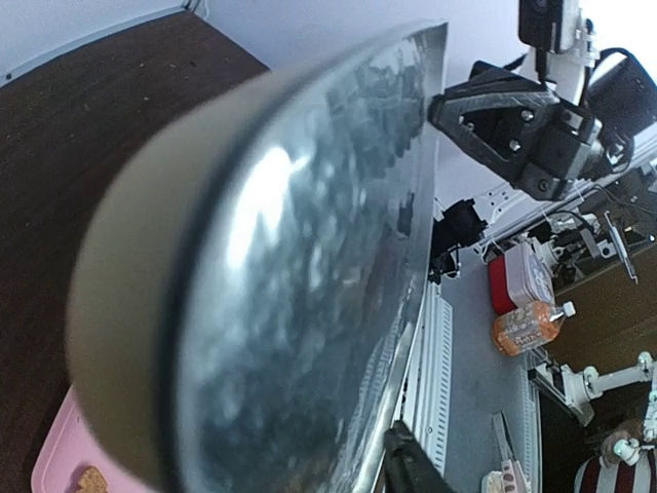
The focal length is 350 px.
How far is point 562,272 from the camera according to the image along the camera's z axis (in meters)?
3.30

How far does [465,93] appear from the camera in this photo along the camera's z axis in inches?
6.31

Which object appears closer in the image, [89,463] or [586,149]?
[586,149]

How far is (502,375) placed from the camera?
708mm

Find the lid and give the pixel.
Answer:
(308, 258)

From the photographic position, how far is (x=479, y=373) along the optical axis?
0.64 metres

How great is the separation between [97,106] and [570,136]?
1.687 feet

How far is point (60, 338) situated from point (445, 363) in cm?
57.4

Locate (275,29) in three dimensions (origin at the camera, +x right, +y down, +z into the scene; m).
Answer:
(-0.141, -0.517, 0.662)

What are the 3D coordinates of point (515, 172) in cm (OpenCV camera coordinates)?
(11.0, -5.2, 19.0)

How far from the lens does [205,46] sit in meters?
0.56

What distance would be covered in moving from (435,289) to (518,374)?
370 millimetres

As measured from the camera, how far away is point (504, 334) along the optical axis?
720 millimetres

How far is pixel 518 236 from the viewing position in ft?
2.91

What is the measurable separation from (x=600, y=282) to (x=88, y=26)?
3404mm

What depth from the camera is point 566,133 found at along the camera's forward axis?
171 millimetres

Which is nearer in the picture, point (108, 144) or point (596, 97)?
point (596, 97)

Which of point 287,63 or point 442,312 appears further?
point 287,63
